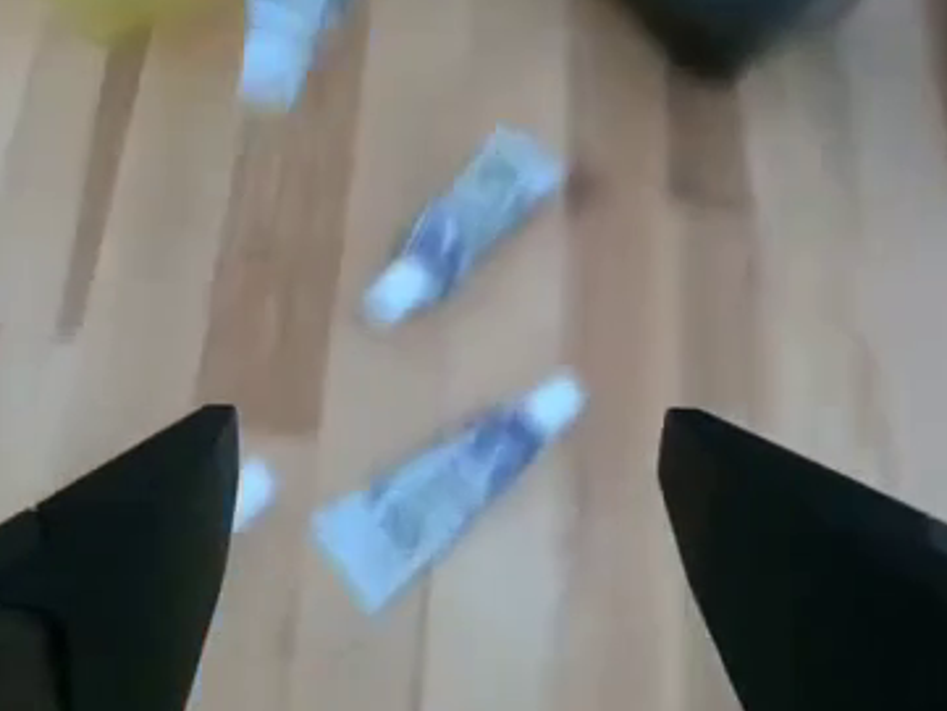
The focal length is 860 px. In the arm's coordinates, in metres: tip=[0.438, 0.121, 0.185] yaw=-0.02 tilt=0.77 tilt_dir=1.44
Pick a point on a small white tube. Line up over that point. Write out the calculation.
Small white tube: at (384, 531)
Where the gripper would land: (343, 577)
Offset right in the picture ≈ 0.013 m
Offset up in the picture ≈ 0.014 m
Picture right, in the arm's axes = (cos(yaw), sin(yaw)) = (cos(-0.02), sin(-0.02)) = (1.000, -0.020)
Picture up, in the arm's axes = (-sin(yaw), cos(yaw)) = (0.020, 1.000)
Move = offset right * picture right + offset up * picture up = 0.013 * (1.000, -0.020) + 0.014 * (0.020, 1.000) = (0.013, 0.014) m
New position = tip + move = (0.438, 0.121) + (0.013, 0.014) = (0.451, 0.135) m
Distance to move = sqrt(0.013^2 + 0.014^2) = 0.019 m
Already lined up (within 0.02 m)? 0.019 < 0.02, so yes
